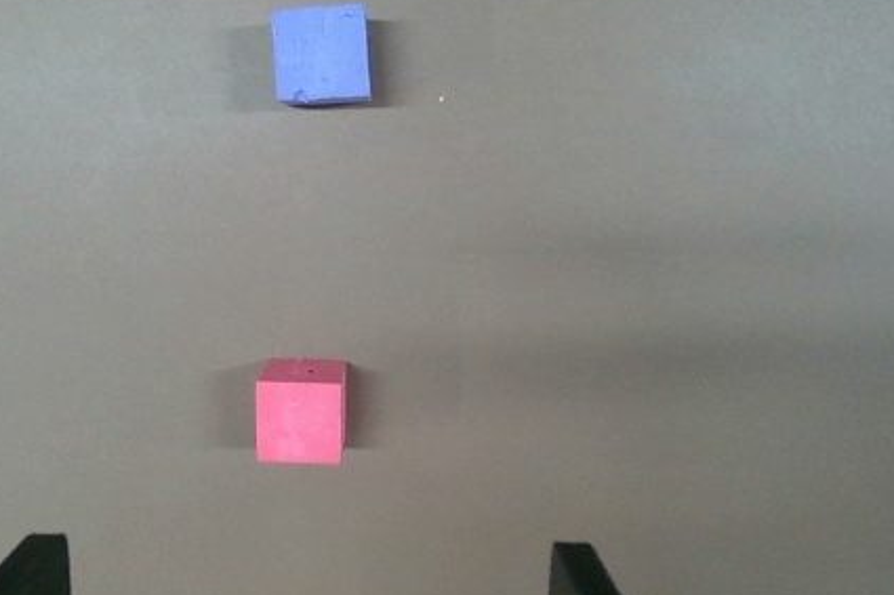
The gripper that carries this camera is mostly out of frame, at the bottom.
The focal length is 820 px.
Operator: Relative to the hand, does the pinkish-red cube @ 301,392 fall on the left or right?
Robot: left
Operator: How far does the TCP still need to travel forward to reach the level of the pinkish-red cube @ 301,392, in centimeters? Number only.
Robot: 39.6
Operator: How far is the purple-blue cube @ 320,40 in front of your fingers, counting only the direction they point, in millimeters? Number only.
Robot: 378
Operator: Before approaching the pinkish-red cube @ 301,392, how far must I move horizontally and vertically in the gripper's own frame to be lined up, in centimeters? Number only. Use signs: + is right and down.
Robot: -3.2, 5.0
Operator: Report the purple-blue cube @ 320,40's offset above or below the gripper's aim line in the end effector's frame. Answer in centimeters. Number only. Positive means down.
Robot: -18.4
